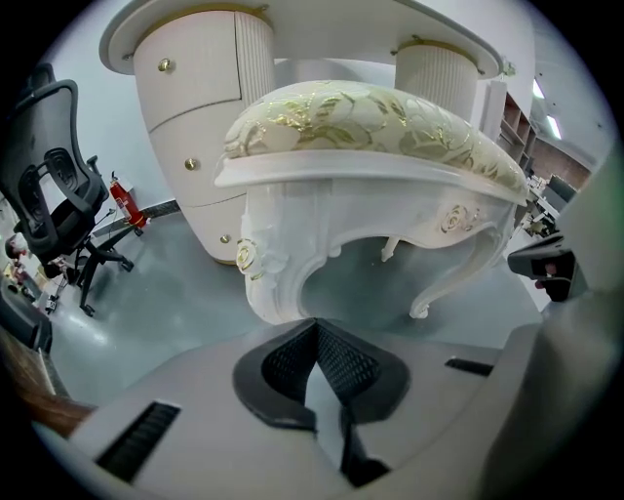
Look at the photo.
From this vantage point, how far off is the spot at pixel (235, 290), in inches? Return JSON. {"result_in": 17.2}
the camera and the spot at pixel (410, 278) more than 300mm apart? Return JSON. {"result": true}
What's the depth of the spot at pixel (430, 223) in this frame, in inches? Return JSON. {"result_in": 3.9}
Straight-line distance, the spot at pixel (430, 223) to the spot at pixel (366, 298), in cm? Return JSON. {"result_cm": 37.1}
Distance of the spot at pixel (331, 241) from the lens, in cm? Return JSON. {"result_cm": 9.7}
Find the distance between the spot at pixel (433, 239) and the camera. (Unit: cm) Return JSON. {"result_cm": 11.0}
